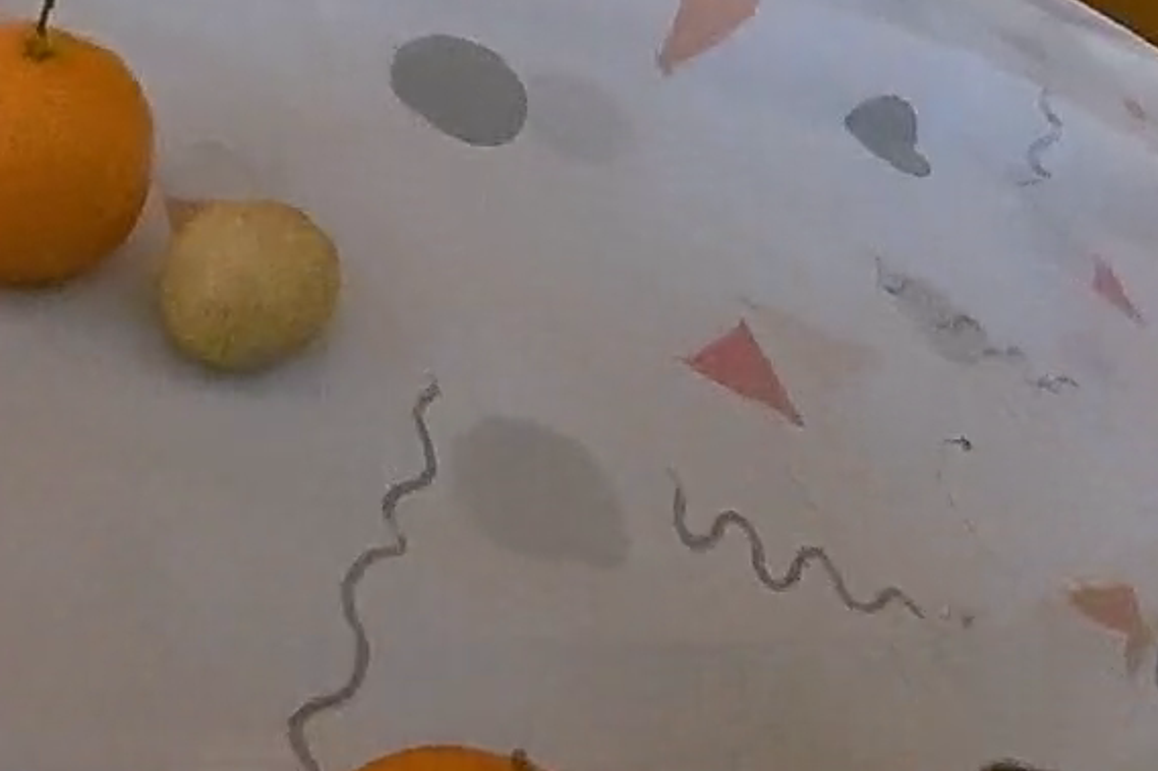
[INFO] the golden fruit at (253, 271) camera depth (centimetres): 17
